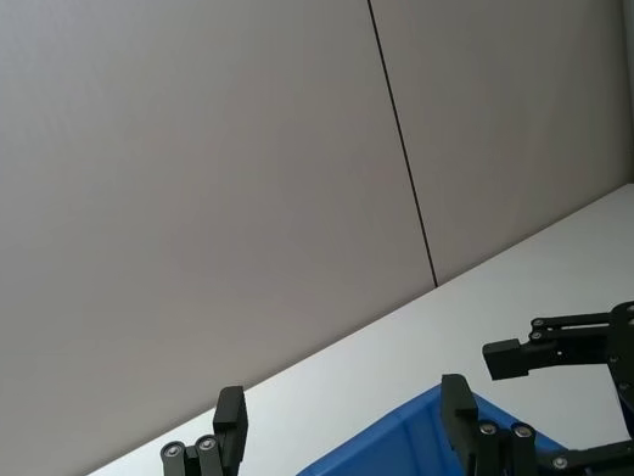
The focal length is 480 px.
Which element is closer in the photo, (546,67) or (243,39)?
(243,39)

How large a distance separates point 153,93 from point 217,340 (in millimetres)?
260

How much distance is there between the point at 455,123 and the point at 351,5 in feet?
0.662

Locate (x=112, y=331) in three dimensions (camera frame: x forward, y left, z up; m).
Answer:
(0.463, 0.198, -0.091)

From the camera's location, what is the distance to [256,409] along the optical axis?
49.7 cm

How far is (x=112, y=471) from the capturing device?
459 millimetres

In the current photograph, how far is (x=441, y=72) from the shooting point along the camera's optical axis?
0.600 m

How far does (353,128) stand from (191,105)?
0.187 metres

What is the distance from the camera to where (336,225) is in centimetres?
56.5

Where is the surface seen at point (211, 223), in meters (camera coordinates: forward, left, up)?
(0.495, 0.109, 0.015)

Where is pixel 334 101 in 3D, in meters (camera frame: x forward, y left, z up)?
(0.541, -0.019, 0.154)

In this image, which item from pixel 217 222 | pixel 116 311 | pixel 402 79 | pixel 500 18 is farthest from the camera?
pixel 500 18

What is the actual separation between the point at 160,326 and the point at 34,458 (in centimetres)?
16.1

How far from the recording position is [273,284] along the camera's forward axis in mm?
537

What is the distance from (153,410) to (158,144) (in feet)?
0.887

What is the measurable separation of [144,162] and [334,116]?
8.42 inches

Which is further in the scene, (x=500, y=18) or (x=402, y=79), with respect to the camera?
(x=500, y=18)

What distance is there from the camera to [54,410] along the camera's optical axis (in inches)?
17.58

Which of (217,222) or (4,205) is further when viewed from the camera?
(217,222)

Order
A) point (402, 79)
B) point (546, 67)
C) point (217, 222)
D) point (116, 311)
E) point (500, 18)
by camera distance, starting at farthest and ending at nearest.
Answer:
point (546, 67), point (500, 18), point (402, 79), point (217, 222), point (116, 311)

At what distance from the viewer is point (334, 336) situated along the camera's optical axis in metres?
0.587

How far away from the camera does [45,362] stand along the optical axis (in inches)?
17.23

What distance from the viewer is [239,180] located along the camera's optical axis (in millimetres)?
503
